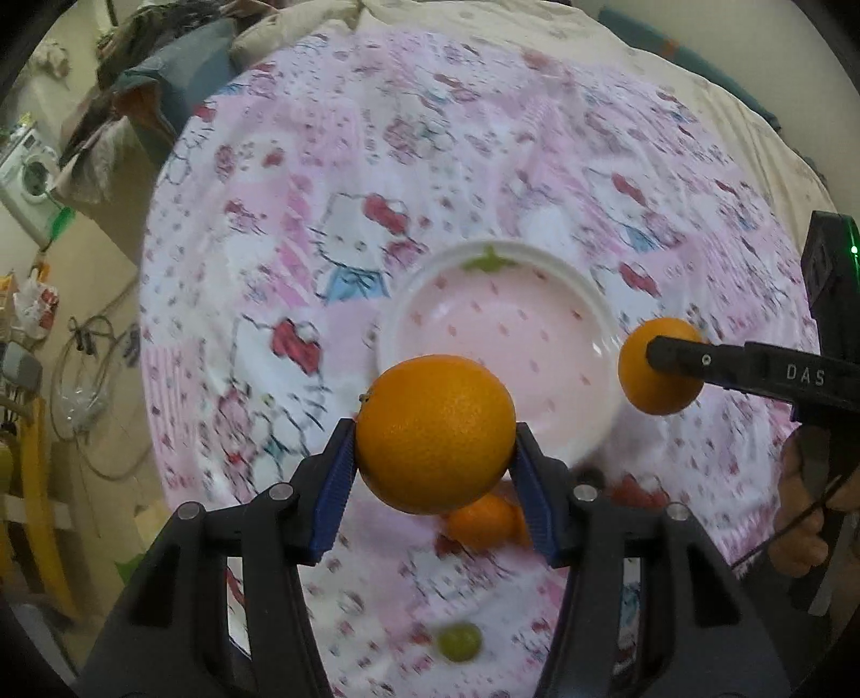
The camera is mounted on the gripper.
Query: From the camera, how far is the small orange at 434,422 in metres?
Result: 0.097 meters
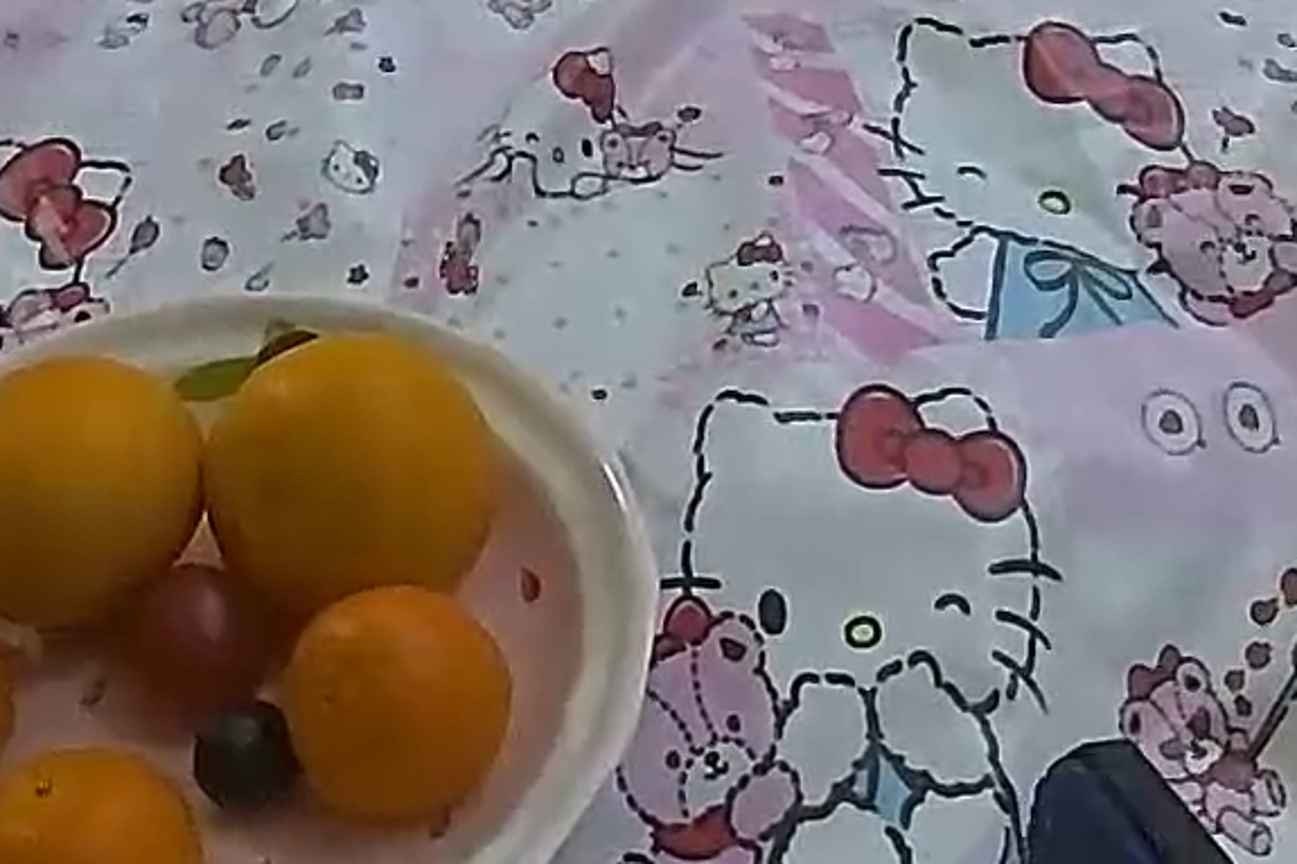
Query: From the camera, how far is the pink cartoon-print cloth at 1232,199 in metres?
Result: 0.334 meters
